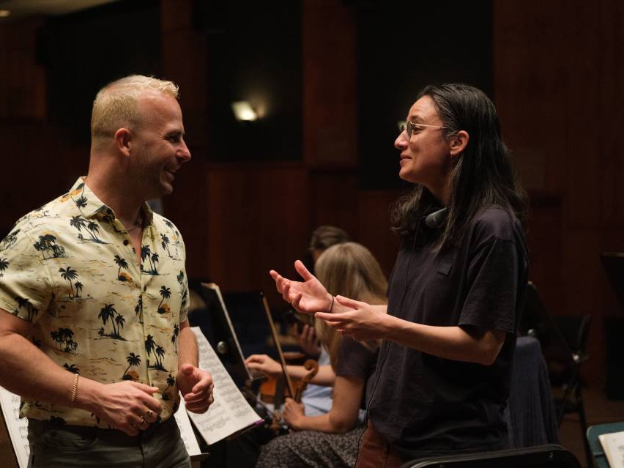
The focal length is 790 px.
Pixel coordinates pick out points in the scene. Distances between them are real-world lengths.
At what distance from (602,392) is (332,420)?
4413 millimetres

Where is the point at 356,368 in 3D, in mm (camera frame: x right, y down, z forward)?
(175, 530, 3125)

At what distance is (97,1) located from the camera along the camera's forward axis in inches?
508

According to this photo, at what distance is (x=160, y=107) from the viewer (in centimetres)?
194

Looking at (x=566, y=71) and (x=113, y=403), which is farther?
(x=566, y=71)

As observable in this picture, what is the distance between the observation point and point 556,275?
7774 mm

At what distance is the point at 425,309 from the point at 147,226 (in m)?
0.74

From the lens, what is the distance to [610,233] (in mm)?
7329

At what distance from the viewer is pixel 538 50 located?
7750mm

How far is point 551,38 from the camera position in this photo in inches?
301

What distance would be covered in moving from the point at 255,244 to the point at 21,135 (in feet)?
19.7

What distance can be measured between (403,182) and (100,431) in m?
7.34

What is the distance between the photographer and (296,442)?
3.36 m

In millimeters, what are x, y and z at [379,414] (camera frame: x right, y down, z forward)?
(176, 471, 2059)

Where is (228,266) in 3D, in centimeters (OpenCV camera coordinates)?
(-120, 46, 1126)

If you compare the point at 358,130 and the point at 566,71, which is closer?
the point at 566,71

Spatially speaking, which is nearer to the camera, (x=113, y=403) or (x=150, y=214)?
(x=113, y=403)

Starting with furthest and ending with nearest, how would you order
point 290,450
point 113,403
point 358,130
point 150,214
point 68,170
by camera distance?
point 68,170
point 358,130
point 290,450
point 150,214
point 113,403

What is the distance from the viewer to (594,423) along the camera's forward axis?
5754 mm

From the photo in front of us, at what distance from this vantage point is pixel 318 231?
5285mm

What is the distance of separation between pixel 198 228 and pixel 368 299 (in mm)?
8990

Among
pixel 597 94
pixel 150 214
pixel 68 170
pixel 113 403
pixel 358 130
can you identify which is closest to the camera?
pixel 113 403

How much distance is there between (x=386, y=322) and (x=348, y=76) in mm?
8412
